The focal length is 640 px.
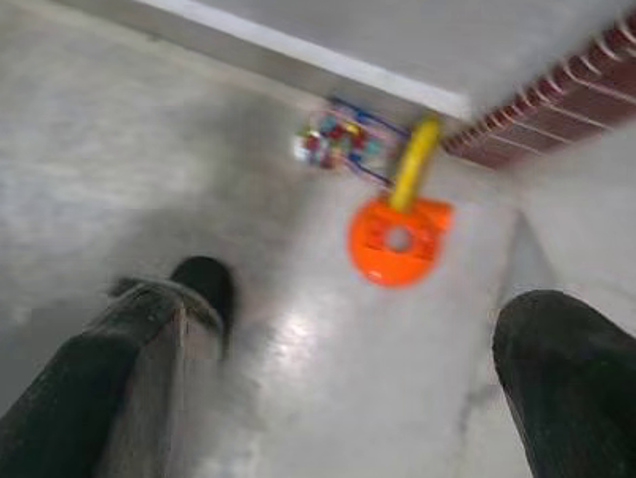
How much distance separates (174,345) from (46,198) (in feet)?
1.922

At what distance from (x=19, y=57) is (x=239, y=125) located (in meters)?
0.224

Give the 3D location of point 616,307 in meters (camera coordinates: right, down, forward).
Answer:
(0.298, 0.070, 0.654)

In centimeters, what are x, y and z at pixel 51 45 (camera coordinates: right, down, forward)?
(-25.9, -18.8, 62.1)

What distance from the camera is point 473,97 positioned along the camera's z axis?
1.790ft

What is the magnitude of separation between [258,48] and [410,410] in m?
0.374

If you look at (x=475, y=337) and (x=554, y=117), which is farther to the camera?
(x=475, y=337)

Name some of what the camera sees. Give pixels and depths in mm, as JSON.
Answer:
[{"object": "orange toy", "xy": [399, 235], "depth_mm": 619}]

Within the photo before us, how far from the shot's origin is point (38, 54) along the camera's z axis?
621mm

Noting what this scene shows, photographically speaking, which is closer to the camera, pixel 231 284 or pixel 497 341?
pixel 497 341

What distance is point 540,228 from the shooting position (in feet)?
2.128

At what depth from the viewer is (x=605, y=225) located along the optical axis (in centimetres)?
65.4

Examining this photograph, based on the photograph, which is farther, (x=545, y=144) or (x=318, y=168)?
(x=318, y=168)

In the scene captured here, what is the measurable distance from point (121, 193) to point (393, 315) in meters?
0.294

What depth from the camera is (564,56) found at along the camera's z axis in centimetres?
40.4

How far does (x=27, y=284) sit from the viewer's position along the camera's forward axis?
61.8cm

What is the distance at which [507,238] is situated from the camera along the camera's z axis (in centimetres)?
64.6

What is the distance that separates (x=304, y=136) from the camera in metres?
0.630
